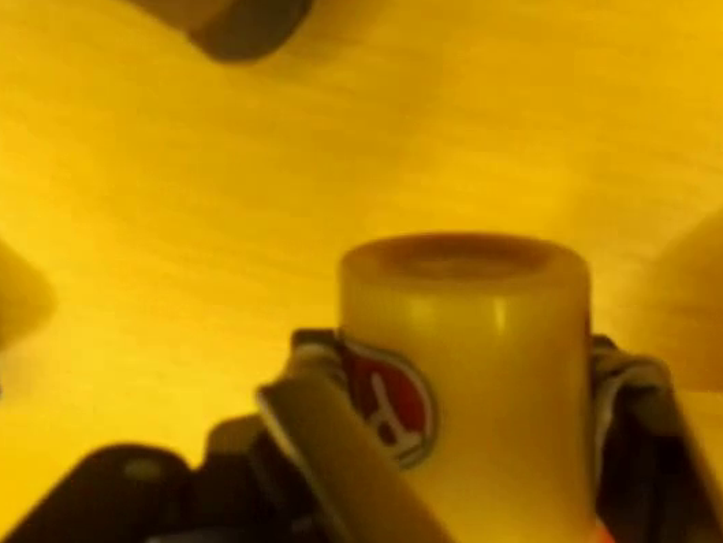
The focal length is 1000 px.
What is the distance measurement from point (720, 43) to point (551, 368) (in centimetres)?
9.2

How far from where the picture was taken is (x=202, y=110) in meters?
0.218

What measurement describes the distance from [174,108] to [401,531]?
0.142 meters

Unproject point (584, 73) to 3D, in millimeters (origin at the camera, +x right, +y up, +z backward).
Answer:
(45, 40, -209)

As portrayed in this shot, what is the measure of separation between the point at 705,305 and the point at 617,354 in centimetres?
7.9

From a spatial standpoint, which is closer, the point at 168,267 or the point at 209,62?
the point at 209,62

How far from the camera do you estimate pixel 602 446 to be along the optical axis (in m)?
0.160

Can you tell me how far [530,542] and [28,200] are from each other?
14.3cm

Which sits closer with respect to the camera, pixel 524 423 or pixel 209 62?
pixel 524 423

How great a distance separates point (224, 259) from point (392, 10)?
71mm

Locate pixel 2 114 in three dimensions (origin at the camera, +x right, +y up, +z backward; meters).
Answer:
(-0.082, 0.036, -0.222)

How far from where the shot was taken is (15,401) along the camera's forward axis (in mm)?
263

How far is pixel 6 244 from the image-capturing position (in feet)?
0.783

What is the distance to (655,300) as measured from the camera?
0.234 m

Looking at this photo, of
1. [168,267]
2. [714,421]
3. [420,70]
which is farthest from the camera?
[168,267]

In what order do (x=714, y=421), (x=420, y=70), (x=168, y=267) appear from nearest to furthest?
(x=714, y=421) → (x=420, y=70) → (x=168, y=267)

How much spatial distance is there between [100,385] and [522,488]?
0.462ft

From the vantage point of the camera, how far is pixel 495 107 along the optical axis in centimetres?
21.3

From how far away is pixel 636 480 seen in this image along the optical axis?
149mm

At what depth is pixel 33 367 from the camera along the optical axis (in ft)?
0.842

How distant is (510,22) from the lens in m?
0.204

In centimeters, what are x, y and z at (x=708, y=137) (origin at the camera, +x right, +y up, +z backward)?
(7.1, 2.8, -21.4)
